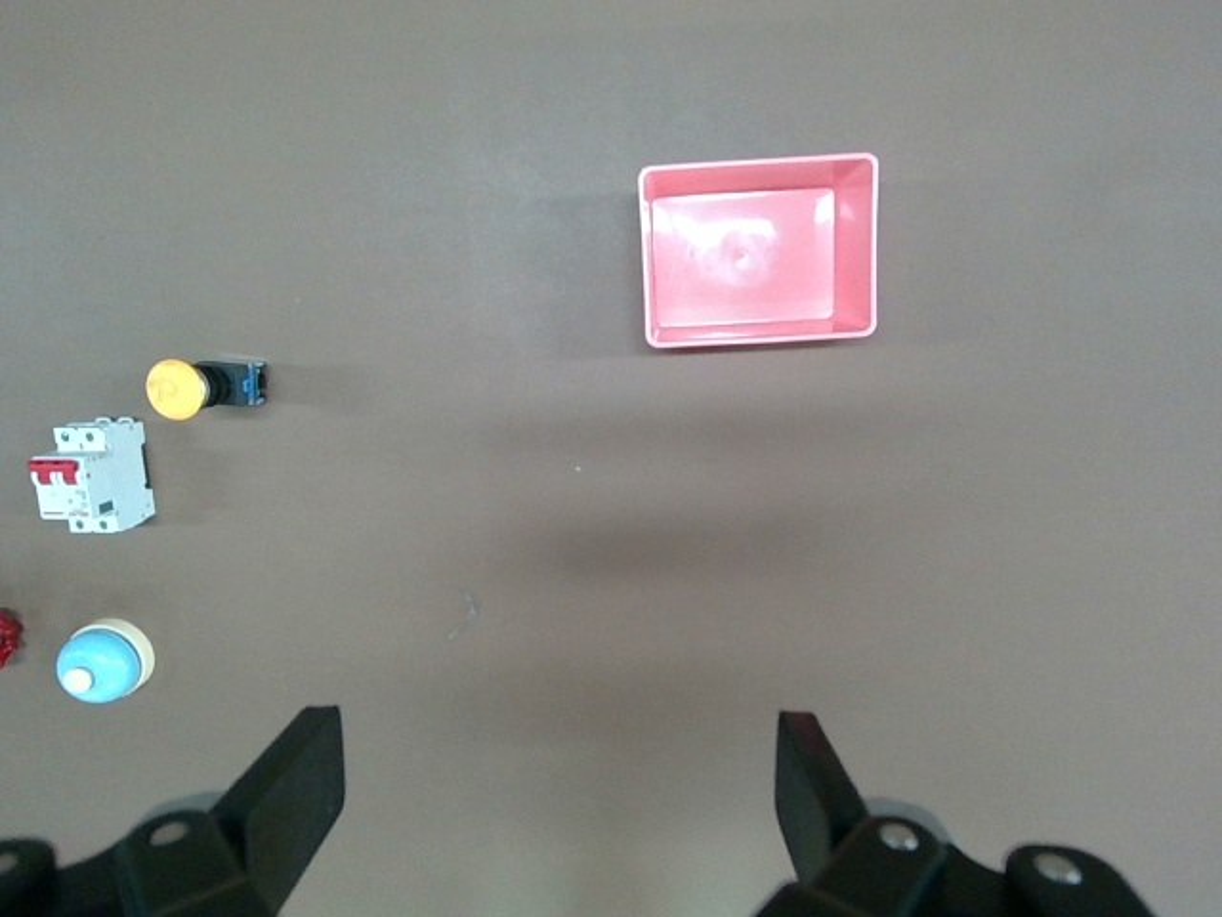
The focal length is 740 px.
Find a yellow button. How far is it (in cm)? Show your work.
Position in the image: (176, 386)
Edges: (154, 366), (197, 410)
Size in pixels = sqrt((197 - 154)**2 + (410 - 366)**2) = 62 px
Actual size ~ 3.9 cm
Distance = focal length * actual size / size in pixels = 740 * 3.9 / 62 = 46.5 cm
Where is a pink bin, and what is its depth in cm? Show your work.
Position in the image: (757, 247)
Edges: (644, 257), (875, 245)
Size in pixels = sqrt((875 - 644)**2 + (257 - 245)**2) = 231 px
Actual size ~ 15.1 cm
Distance = focal length * actual size / size in pixels = 740 * 15.1 / 231 = 48.4 cm
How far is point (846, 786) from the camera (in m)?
0.12
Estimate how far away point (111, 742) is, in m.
0.61
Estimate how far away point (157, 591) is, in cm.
58.6
